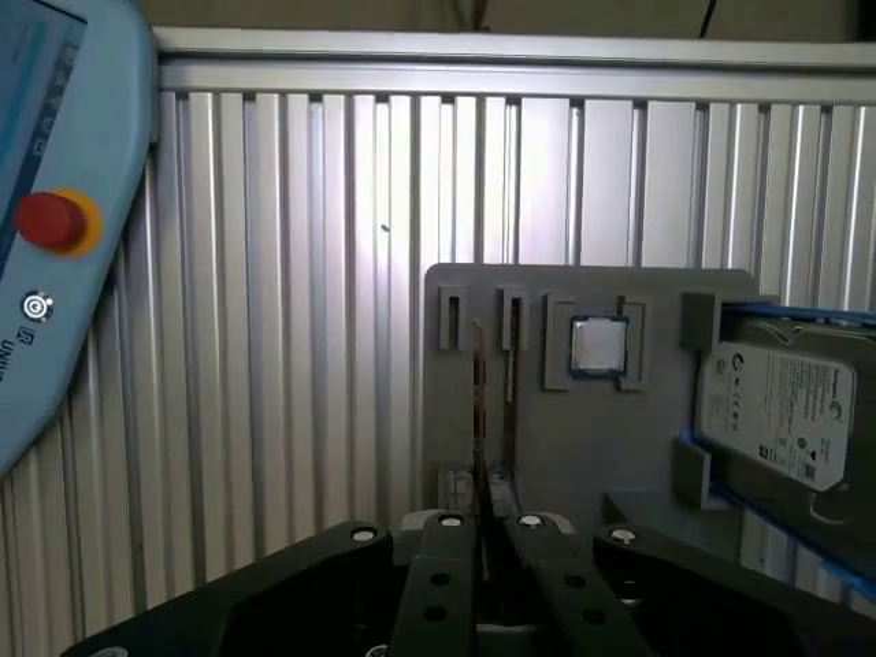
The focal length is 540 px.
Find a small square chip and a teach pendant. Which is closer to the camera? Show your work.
Small square chip: at (598, 346), depth: about 32.4 cm
Teach pendant: at (55, 247), depth: about 29.3 cm
Depths: 29.3 < 32.4
Answer: teach pendant
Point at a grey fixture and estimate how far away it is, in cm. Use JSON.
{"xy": [643, 453], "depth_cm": 34.4}
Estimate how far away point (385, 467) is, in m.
0.347
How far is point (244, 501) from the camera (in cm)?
34.6
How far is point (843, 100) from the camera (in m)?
0.334
